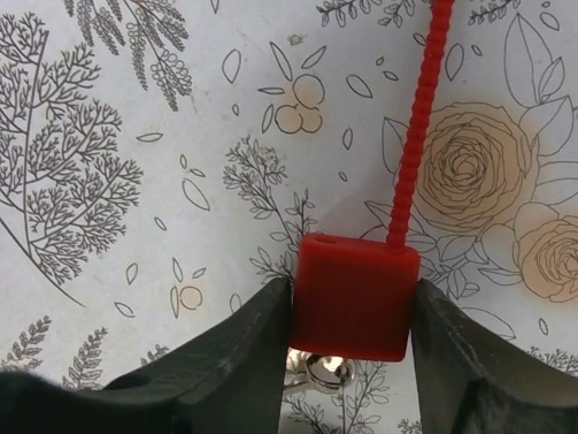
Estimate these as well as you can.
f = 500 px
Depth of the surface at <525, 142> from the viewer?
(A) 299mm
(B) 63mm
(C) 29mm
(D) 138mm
(D)
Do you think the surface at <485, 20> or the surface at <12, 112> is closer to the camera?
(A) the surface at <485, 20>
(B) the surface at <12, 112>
(A)
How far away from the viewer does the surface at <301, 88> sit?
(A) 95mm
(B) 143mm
(B)
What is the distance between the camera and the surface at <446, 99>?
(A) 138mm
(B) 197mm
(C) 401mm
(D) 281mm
(A)
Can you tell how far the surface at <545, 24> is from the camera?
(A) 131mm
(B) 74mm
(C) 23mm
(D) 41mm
(A)
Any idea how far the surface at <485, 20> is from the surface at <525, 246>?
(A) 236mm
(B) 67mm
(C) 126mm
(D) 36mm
(B)
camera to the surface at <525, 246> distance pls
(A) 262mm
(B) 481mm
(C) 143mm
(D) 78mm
(C)
